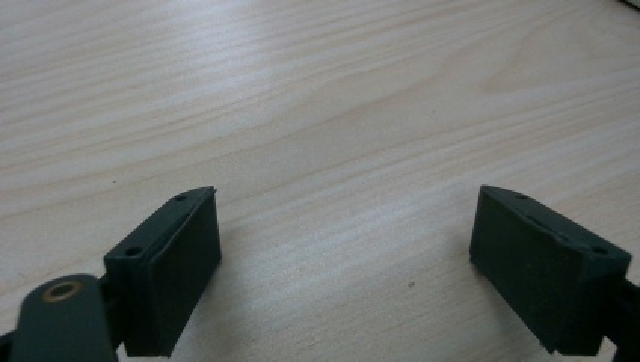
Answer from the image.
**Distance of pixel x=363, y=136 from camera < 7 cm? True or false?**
False

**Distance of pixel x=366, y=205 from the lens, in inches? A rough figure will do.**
4 in

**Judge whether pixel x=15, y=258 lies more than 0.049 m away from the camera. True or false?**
True

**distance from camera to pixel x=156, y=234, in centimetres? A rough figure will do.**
6 cm

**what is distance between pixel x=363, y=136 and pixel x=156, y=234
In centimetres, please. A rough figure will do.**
8 cm

